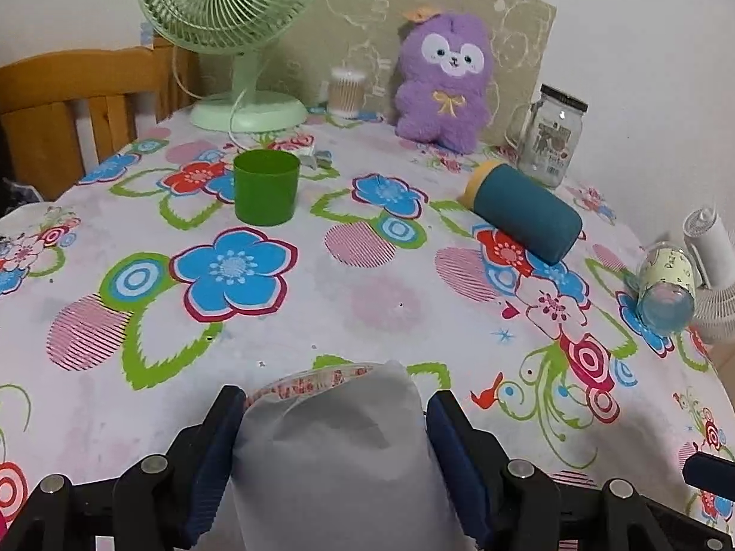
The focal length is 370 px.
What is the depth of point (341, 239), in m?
0.27
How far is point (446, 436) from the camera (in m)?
0.09
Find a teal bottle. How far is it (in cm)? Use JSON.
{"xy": [525, 220], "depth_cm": 28.5}
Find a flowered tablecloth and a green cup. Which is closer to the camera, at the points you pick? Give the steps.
Flowered tablecloth: at (271, 348), depth ≈ 19.4 cm
Green cup: at (266, 187), depth ≈ 25.4 cm
Comparison: 19.4 < 25.4
Closer to the camera: flowered tablecloth
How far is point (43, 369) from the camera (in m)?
0.16
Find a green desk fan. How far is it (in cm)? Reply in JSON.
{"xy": [232, 1], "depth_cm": 28.0}
